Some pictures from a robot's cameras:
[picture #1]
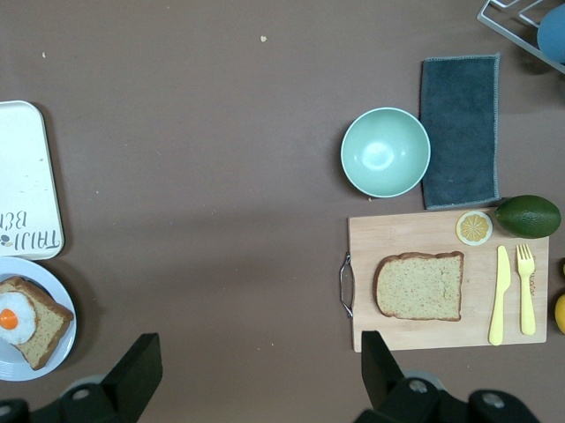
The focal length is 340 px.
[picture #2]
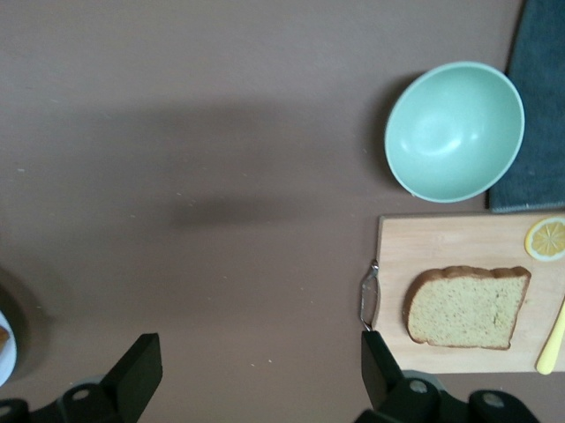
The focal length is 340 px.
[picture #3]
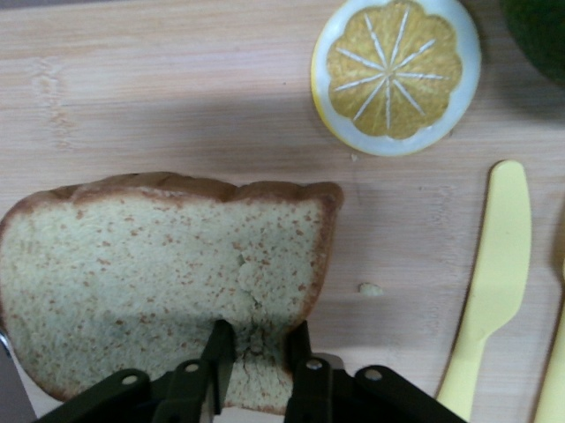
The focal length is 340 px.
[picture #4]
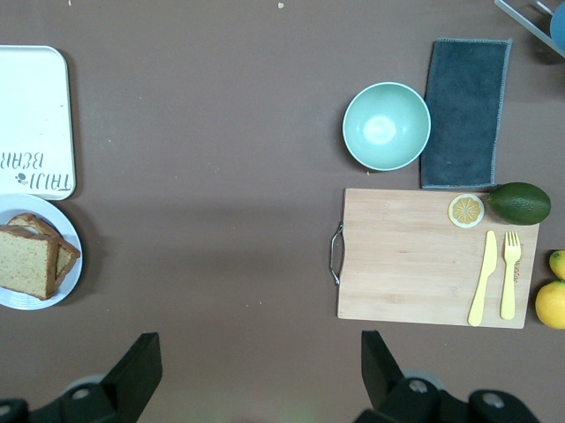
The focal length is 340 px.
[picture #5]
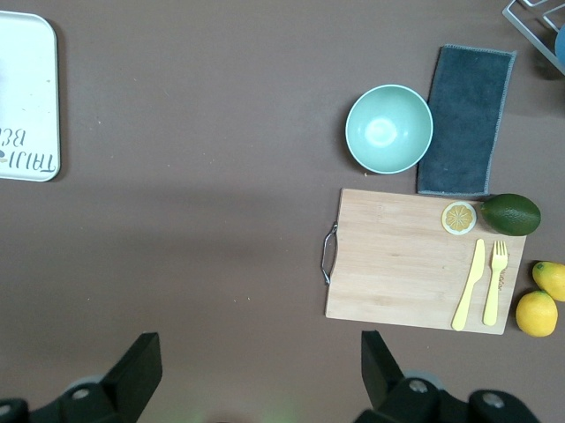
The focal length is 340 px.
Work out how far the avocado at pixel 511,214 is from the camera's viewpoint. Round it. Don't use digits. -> Fifty-two centimetres.
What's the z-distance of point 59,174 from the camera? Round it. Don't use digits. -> Fifty-nine centimetres.
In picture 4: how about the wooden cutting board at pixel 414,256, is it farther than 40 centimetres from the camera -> Yep.
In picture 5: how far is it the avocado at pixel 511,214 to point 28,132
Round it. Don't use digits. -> Eighty centimetres.
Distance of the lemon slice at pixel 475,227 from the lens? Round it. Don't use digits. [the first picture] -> Fifty-six centimetres.
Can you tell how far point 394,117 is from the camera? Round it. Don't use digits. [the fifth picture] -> Fifty-five centimetres.
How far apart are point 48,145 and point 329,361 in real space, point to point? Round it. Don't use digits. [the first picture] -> Sixty-one centimetres.
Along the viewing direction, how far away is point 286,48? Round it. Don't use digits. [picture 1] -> Fifty-four centimetres.
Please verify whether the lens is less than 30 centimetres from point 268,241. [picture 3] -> Yep.
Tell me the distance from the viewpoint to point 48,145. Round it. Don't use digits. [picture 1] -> Fifty-seven centimetres.
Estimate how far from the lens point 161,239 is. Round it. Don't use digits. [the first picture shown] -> Fifty-eight centimetres.
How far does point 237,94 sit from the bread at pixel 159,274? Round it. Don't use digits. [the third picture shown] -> Eight centimetres.
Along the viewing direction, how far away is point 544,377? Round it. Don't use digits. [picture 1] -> Sixty centimetres.
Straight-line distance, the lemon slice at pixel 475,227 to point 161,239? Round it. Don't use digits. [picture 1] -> Fifty-two centimetres.
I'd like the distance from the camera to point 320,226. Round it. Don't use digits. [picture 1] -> Fifty-eight centimetres.
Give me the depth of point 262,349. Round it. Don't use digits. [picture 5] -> Sixty-four centimetres.
